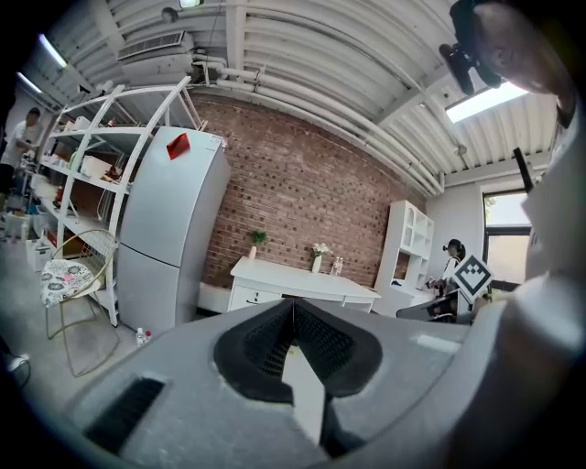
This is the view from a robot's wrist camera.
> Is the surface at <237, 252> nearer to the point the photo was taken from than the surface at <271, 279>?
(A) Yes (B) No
B
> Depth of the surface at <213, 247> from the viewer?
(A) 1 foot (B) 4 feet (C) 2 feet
B
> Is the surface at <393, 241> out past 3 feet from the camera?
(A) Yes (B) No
A
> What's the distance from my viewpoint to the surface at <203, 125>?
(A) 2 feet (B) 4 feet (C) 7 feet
B
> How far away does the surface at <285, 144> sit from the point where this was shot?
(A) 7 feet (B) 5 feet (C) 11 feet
B
